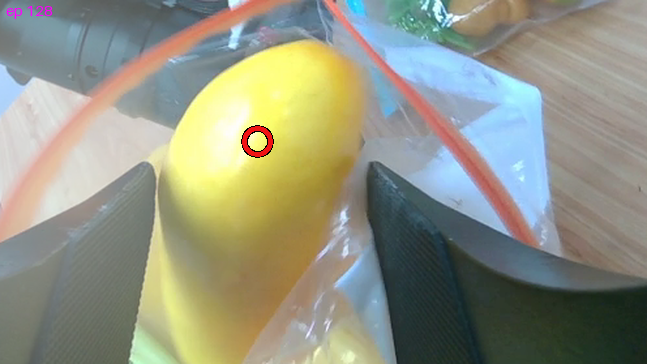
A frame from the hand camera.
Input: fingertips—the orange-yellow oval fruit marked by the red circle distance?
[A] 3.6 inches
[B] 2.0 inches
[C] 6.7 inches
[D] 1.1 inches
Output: [D]
